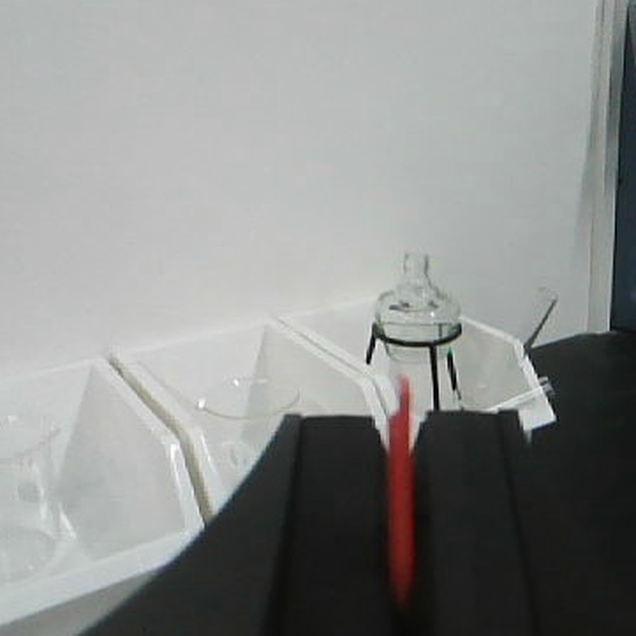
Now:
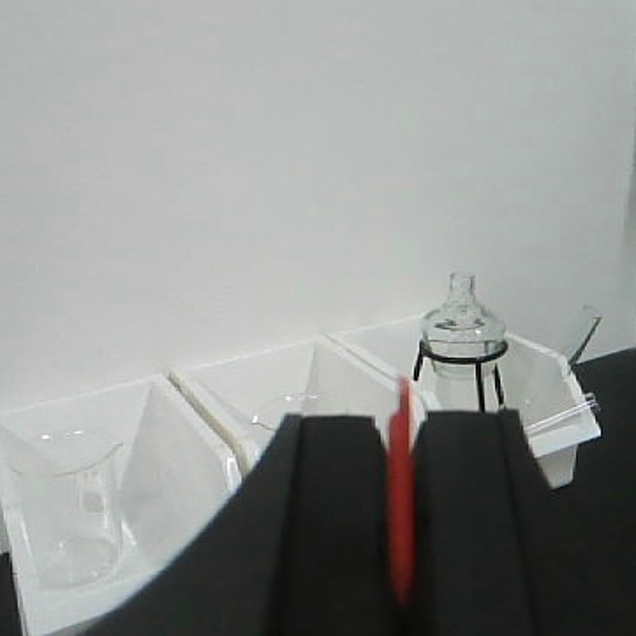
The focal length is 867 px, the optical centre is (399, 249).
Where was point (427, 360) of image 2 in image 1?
[379, 343]
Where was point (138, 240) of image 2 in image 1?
[77, 217]
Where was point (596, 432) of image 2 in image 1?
[550, 417]
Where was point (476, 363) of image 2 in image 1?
[430, 347]
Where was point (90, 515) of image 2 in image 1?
[26, 505]
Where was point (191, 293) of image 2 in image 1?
[134, 273]
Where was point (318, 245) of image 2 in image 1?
[268, 225]
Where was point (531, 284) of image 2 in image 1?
[485, 267]
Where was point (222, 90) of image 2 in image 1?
[168, 61]
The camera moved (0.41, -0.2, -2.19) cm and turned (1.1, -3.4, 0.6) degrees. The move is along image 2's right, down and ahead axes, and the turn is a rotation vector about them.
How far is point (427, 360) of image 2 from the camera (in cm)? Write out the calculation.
Match in image 1: (379, 343)
Lens distortion: small
Corrected for the turn = (379, 343) rotated by (-1.1, 3.4, -0.6) degrees = (432, 360)
Parallax in x = 432 - 427 = 5 px, too small to triangulate
Estimated depth ~ 79.2 cm
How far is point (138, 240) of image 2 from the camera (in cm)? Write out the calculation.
Match in image 1: (77, 217)
Lens distortion: small
Corrected for the turn = (77, 217) rotated by (-1.1, 3.4, -0.6) degrees = (134, 237)
Parallax in x = 134 - 138 = -4 px, too small to triangulate
Estimated depth ~ 75.3 cm
